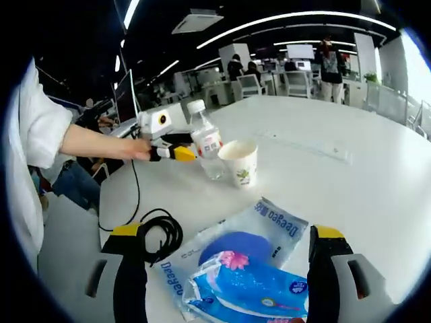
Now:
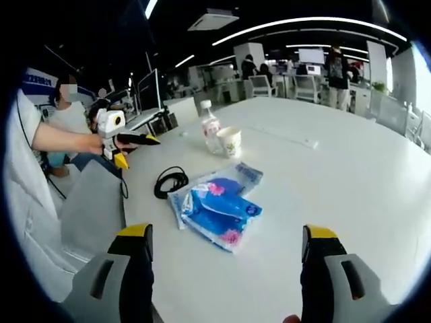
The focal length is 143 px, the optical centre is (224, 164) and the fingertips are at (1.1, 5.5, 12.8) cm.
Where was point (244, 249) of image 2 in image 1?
out of view
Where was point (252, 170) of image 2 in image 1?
[289, 217]
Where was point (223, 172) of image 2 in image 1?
[238, 220]
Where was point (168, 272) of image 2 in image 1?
out of view
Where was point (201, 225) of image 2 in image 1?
[220, 318]
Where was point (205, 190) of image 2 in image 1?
[216, 266]
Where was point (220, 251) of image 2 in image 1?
out of view
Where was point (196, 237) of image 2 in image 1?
out of view
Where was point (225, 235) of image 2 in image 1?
out of view
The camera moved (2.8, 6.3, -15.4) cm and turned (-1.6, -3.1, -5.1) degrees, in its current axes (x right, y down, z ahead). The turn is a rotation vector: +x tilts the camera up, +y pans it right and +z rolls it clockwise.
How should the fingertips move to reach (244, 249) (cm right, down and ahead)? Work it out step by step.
Match in image 1: out of view, so can't triangulate
Depth ≈ 20.8 cm
Right of the camera ≈ 3.4 cm
Down from the camera ≈ 14.5 cm
Offset = (right, down, depth) - fingertips = (3.4, 14.5, 20.8) - (1.1, 5.5, 12.8) = (2.3, 9.0, 8.0) cm
If I closed now, would that point be between the fingertips? no
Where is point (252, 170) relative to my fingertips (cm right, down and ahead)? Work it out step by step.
Match in image 1: (289, 217)
Lens distortion: too large to triangulate
Depth ≈ 32.9 cm
Right of the camera ≈ 6.6 cm
Down from the camera ≈ 1.5 cm
Offset = (right, down, depth) - fingertips = (6.6, 1.5, 32.9) - (1.1, 5.5, 12.8) = (5.5, -4.0, 20.1) cm
If I closed now, would that point be between the fingertips? no
